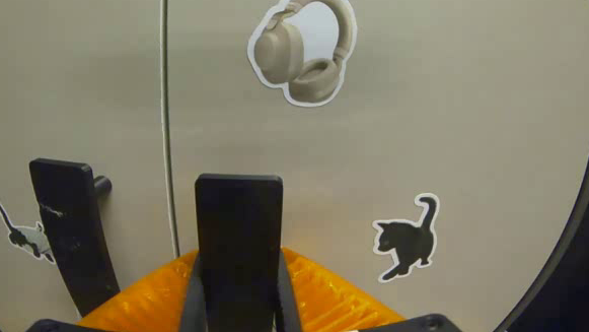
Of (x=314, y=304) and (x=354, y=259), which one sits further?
(x=354, y=259)

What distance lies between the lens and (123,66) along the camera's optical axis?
11.7 cm

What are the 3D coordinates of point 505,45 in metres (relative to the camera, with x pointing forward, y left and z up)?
(0.123, -0.106, 0.057)

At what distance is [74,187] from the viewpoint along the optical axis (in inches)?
4.03

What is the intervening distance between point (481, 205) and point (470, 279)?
0.202 feet

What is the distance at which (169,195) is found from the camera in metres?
0.139

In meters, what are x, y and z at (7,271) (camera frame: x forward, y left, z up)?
(0.160, 0.203, -0.107)

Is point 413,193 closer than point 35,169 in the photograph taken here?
No

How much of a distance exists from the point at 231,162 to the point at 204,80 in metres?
0.041

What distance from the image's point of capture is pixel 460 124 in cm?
13.6

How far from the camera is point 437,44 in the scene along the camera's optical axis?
0.123 meters

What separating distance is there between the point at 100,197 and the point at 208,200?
7.5 cm

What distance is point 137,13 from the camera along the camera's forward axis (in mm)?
110

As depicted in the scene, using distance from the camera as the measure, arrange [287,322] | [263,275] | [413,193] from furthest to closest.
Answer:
[413,193], [263,275], [287,322]

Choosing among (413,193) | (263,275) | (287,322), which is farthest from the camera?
(413,193)

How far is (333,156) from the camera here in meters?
0.137

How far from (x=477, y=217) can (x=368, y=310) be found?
0.103m

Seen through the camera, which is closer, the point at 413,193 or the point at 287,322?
the point at 287,322

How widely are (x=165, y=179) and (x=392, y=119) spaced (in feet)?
0.338

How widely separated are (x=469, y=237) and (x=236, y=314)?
5.02 inches

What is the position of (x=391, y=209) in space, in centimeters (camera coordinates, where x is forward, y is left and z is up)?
(14.8, -4.6, -2.5)

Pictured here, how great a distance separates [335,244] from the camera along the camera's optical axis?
153mm

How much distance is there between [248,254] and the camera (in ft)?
0.359
